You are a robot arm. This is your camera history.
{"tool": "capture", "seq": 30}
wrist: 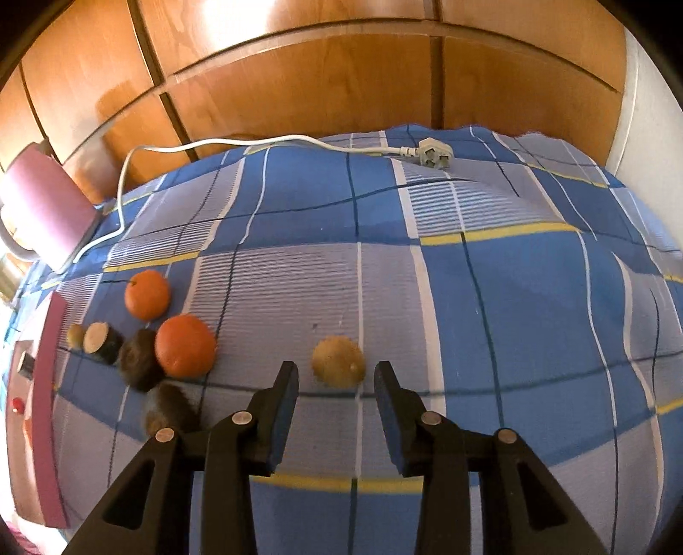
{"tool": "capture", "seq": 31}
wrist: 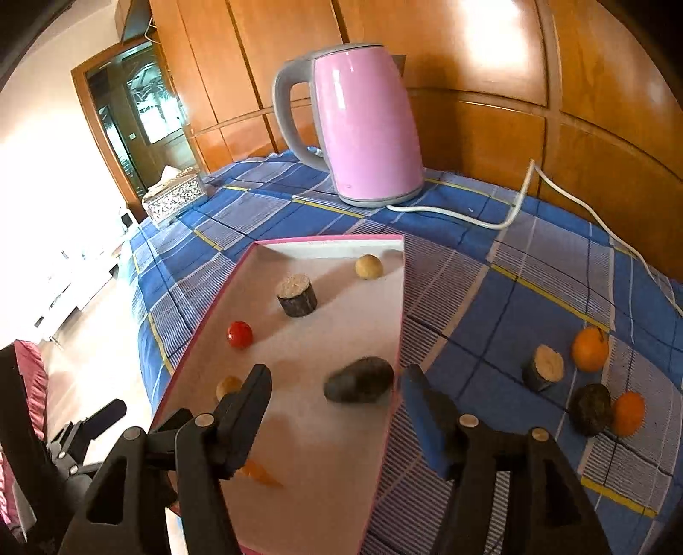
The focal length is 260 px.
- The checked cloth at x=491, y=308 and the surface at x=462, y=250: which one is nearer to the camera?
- the checked cloth at x=491, y=308
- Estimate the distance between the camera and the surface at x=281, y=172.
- around 0.569 m
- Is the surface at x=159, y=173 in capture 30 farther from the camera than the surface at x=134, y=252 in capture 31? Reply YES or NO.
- NO
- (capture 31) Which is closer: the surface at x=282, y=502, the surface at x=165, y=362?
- the surface at x=282, y=502
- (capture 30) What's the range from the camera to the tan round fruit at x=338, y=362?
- around 0.115 m
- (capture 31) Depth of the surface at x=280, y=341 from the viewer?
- around 0.232 m
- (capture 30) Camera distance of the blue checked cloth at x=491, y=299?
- around 0.142 m
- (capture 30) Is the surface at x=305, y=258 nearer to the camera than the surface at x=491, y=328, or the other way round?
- the surface at x=491, y=328
